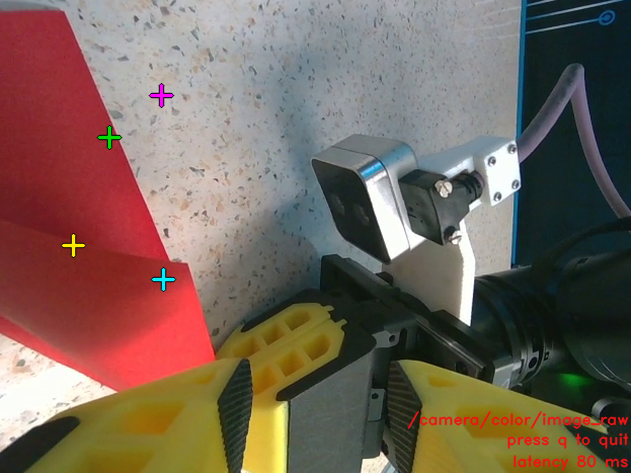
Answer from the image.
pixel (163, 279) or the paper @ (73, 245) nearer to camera paper @ (73, 245)
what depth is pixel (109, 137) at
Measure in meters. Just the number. 0.119
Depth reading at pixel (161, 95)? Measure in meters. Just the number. 0.134
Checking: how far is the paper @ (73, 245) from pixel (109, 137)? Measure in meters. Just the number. 0.035
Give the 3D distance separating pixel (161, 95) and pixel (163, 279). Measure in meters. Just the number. 0.064
